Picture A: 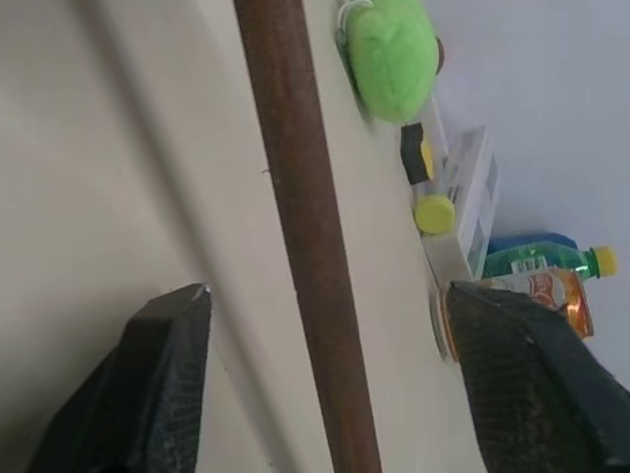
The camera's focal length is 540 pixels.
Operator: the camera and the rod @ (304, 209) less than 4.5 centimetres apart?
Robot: no
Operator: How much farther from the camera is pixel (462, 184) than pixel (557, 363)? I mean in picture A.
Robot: approx. 45.8 centimetres
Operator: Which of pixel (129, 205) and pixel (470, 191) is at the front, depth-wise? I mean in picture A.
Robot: pixel (129, 205)
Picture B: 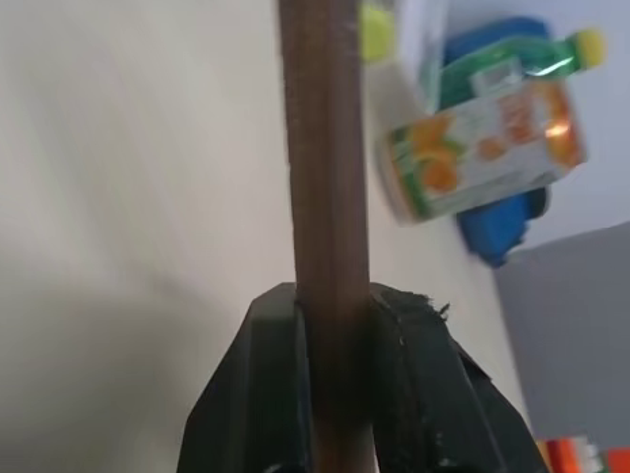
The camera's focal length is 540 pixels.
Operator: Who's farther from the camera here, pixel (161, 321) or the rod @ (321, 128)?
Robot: pixel (161, 321)
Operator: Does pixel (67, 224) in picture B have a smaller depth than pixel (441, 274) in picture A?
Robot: yes
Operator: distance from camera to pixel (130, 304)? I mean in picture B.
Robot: approx. 11.0 centimetres
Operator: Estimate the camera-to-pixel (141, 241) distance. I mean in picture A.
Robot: approx. 11.2 centimetres
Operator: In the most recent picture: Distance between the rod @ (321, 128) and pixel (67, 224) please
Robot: approx. 5.6 centimetres
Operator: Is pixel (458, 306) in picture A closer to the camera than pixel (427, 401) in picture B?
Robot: no
